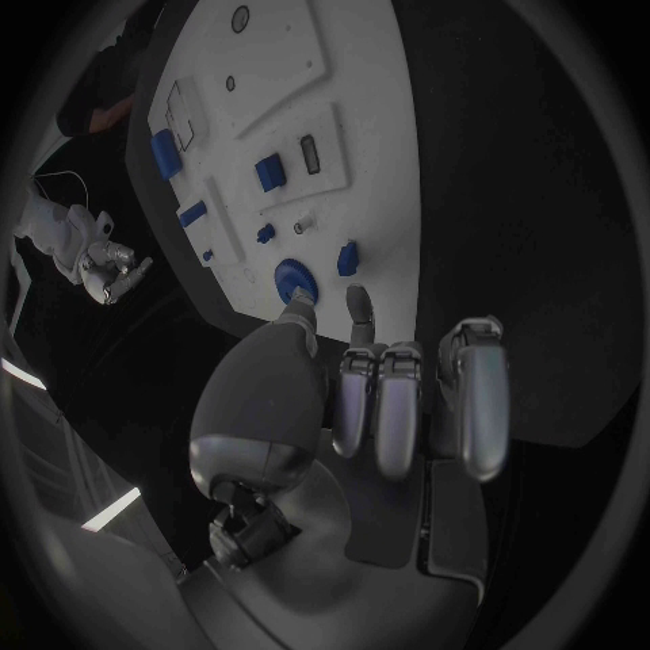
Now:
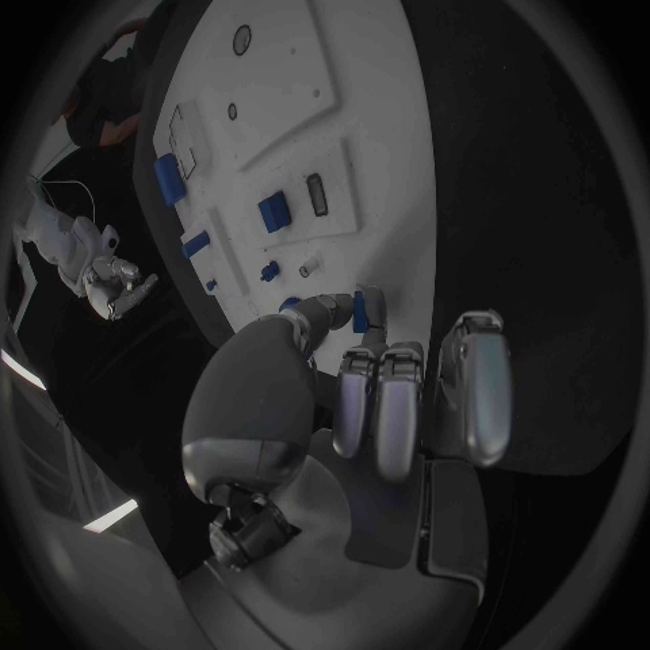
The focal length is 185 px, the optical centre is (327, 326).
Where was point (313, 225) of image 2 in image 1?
[306, 183]
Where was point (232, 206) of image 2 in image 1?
[228, 174]
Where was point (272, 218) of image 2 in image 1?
[269, 178]
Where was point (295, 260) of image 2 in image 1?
[290, 220]
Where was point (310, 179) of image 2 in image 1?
[304, 140]
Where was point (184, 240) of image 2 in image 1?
[180, 213]
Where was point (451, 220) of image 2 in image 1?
[434, 174]
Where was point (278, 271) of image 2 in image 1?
[273, 233]
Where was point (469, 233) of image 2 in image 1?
[451, 186]
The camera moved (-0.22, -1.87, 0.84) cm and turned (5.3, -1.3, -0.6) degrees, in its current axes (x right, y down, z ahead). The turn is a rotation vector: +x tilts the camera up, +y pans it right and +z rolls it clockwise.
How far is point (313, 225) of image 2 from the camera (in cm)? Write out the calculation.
Match in image 1: (306, 183)
Lens distortion: too large to triangulate
Estimated depth ≈ 13.3 cm
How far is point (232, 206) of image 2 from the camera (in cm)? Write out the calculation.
Match in image 1: (228, 174)
Lens distortion: too large to triangulate
Estimated depth ≈ 17.6 cm
